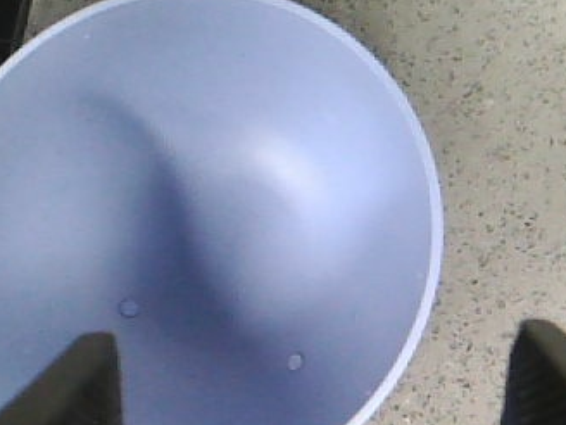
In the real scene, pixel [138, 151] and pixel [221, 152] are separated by 2.9cm, point to point.
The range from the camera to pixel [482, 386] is 28.9cm.
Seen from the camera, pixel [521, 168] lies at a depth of 30.5cm.
